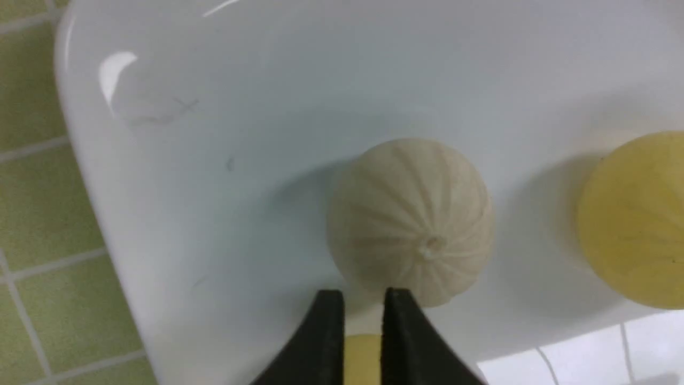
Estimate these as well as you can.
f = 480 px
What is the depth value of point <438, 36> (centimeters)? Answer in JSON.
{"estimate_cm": 15.9}
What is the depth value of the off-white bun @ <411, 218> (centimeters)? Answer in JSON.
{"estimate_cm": 12.9}
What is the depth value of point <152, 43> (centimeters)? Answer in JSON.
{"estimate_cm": 14.4}
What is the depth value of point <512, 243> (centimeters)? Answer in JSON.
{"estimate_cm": 17.1}
